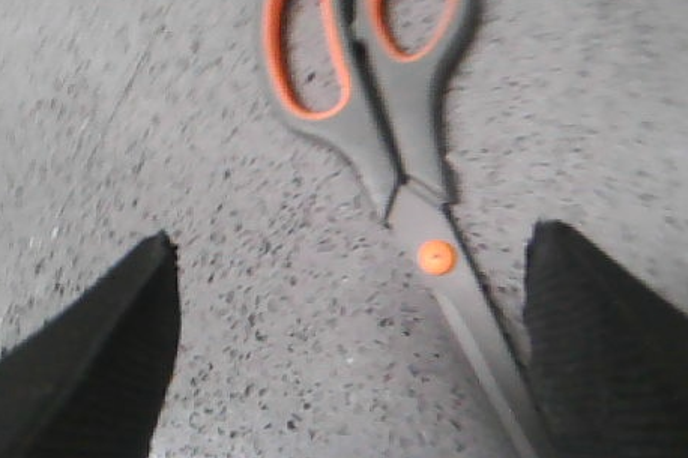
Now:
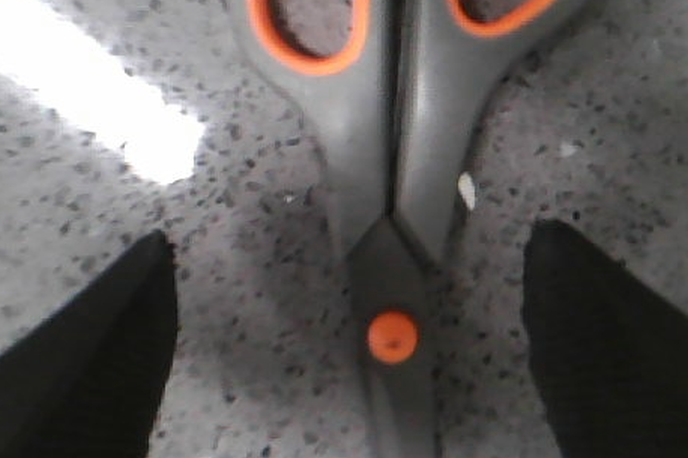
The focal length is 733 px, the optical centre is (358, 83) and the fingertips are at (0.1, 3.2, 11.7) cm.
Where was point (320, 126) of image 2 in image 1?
[342, 145]
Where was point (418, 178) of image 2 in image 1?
[412, 151]
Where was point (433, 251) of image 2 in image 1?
[440, 192]
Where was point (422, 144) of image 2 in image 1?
[406, 131]
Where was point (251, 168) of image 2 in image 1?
[315, 199]
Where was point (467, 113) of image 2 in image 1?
[425, 102]
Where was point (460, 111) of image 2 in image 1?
[419, 100]
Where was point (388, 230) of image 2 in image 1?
[406, 191]
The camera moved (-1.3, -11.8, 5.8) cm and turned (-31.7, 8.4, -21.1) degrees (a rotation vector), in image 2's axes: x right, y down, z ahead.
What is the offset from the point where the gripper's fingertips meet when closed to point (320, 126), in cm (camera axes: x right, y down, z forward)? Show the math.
In image 1: (342, 145)
Lens distortion: small
With the camera's turn undone = (342, 145) rotated by (31.7, -8.4, 21.1) degrees = (283, -315)
Shift in y = -315 - 126 = -441 px
Pixels from centre = -315 - 83 = -398 px
Depth = (focal length · move down - pixels from centre · move ahead) / shift = (733 · (-11.8) - (-398) · 5.8) / (-441) = (-8649.4 - (-2308.4)) / (-441) = -6341 / (-441) = 14.4 cm
Right of the camera = (x - centre x) · depth / focal length = (320 - 358) · 14.4 / 733 = -0.7 cm
Down from the camera = (y - centre y) · depth / focal length = (126 - 83) · 14.4 / 733 = 0.8 cm
Offset = (right, down, depth) - fingertips = (-0.7, 0.8, 14.4) - (0.1, 3.2, 11.7) = (-0.8, -2.4, 2.7) cm
Between the fingers? no
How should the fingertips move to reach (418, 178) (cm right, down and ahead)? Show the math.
In image 1: (412, 151)
Lens distortion: small
With the camera's turn undone = (412, 151) rotated by (31.7, -8.4, 21.1) degrees = (354, -275)
Shift in y = -275 - 178 = -453 px
Pixels from centre = -275 - 83 = -358 px
Depth = (focal length · move down - pixels from centre · move ahead) / shift = (733 · (-11.8) - (-358) · 5.8) / (-453) = (-8649.4 - (-2076.4)) / (-453) = -6573 / (-453) = 14.5 cm
Right of the camera = (x - centre x) · depth / focal length = (418 - 358) · 14.5 / 733 = 1.2 cm
Down from the camera = (y - centre y) · depth / focal length = (178 - 83) · 14.5 / 733 = 1.9 cm
Offset = (right, down, depth) - fingertips = (1.2, 1.9, 14.5) - (0.1, 3.2, 11.7) = (1.1, -1.3, 2.8) cm
Between the fingers? no
